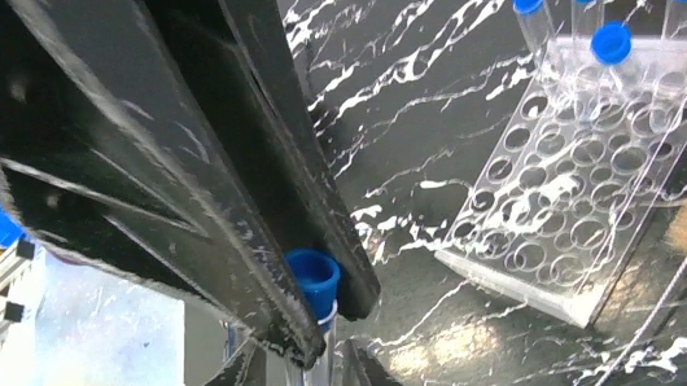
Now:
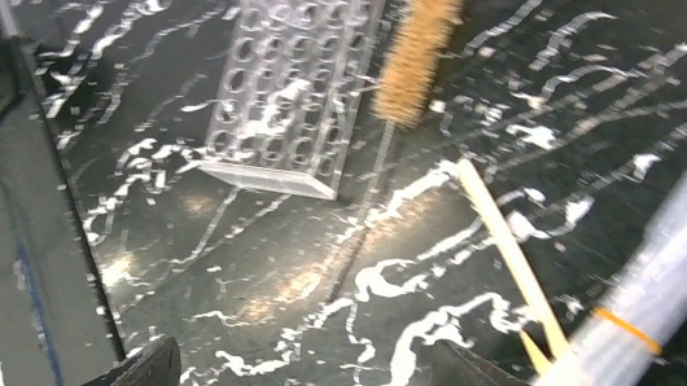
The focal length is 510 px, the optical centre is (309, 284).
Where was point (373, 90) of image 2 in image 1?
[668, 209]
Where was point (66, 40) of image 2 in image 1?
[317, 96]
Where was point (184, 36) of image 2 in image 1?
[436, 110]
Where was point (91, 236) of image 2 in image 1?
hidden
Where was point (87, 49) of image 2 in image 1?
[331, 107]
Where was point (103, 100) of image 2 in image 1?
[338, 159]
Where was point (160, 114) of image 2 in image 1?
[392, 184]
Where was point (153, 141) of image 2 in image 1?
[379, 210]
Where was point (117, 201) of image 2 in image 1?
hidden
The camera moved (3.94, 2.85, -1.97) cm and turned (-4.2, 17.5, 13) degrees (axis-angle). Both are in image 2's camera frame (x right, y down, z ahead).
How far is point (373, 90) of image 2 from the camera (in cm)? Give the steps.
In image 1: (668, 209)
Lens distortion: small
With the camera's turn undone = (668, 209) rotated by (4.2, -17.5, -13) degrees = (451, 130)
Shift in x = 451 - 373 = 78 px
Pixels from centre = 451 - 309 = 142 px
Depth = (focal length * move right - pixels from centre * move ahead) / shift = (510 * 3.94 - 142 * (-1.97)) / 78 = (2009.4 - (-279.74)) / 78 = 2289.14 / 78 = 29.3 cm
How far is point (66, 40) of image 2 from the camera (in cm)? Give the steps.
In image 1: (317, 96)
Lens distortion: small
With the camera's turn undone = (317, 96) rotated by (4.2, -17.5, -13) degrees = (104, 62)
Shift in x = 104 - 66 = 38 px
Pixels from centre = 104 - 309 = -205 px
Depth = (focal length * move right - pixels from centre * move ahead) / shift = (510 * 3.94 - (-205) * (-1.97)) / 38 = (2009.4 - 403.85) / 38 = 1605.55 / 38 = 42.3 cm
